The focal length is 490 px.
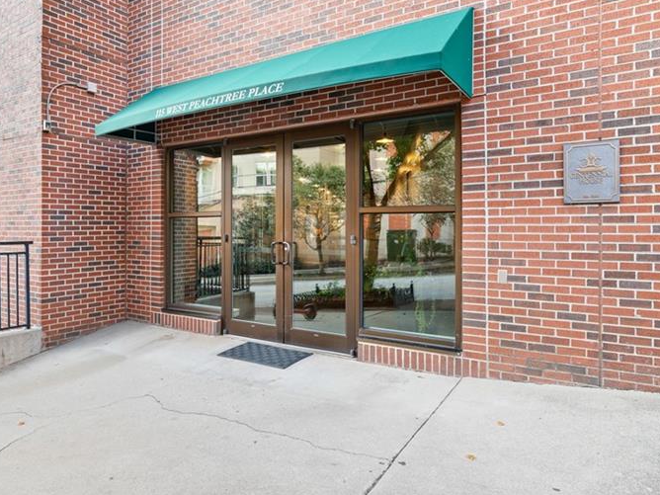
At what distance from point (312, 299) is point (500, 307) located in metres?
1.99

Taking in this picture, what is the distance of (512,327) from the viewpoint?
4.31m

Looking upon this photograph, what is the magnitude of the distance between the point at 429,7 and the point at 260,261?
3188 mm

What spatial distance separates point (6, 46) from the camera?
6231mm

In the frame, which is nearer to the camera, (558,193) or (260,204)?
(558,193)

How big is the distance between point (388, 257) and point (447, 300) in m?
0.71

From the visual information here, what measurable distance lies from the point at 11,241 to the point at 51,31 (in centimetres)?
270

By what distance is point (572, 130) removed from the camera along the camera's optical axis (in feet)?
13.4

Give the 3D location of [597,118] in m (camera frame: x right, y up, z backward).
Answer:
(2.05, 1.00, -4.02)

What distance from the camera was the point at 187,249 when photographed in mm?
6495

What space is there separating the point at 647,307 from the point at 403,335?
197 centimetres

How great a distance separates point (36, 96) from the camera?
5838 mm

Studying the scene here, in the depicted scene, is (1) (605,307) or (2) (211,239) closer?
(1) (605,307)

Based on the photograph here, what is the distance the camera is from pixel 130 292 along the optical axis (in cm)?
675

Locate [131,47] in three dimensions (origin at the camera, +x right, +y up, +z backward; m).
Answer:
(-2.86, 2.87, -6.85)

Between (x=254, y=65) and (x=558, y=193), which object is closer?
(x=558, y=193)

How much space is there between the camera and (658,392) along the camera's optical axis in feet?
12.6

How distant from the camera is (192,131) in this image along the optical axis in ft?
20.4

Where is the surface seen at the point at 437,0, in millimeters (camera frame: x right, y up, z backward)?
(970, 2275, -4650)

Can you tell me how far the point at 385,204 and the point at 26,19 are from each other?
5.18m

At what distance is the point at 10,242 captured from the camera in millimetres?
5489
